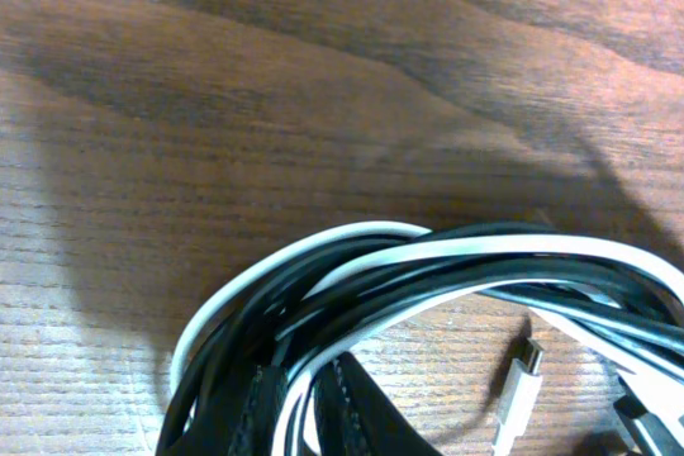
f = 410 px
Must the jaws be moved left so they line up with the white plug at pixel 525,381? no
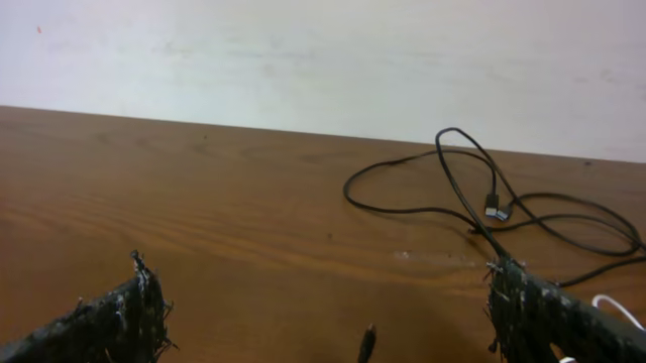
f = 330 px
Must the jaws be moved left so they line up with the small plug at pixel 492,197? no
